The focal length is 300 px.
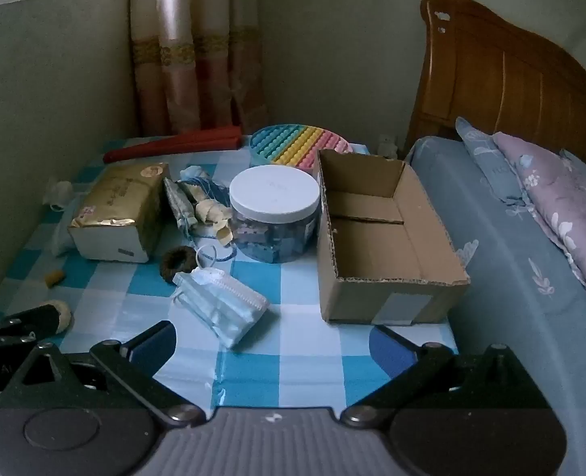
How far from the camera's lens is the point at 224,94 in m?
0.682

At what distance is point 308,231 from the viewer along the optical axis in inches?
12.58

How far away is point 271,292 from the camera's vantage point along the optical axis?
0.977 feet

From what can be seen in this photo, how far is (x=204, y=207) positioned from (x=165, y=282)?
11.1 centimetres

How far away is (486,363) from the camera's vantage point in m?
0.076

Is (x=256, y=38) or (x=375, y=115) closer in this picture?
(x=256, y=38)

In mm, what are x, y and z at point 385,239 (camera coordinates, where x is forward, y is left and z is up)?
(369, -117, -1)

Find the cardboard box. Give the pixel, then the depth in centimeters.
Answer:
(380,237), 37.2 centimeters

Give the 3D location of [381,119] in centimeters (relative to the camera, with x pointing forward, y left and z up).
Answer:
(117.3, -37.8, 50.4)

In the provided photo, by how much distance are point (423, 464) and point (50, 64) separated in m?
0.583

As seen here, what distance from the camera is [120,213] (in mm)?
281

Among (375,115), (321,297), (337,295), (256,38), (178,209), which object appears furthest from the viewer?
(375,115)

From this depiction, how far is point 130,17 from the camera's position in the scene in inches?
19.00

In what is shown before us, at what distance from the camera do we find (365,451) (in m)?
0.046

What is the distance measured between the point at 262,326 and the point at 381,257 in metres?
0.165

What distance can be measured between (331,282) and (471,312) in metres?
0.589

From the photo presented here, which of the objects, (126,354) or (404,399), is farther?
(126,354)

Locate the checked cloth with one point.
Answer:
(304, 367)

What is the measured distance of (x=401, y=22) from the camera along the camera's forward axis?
88.5 centimetres
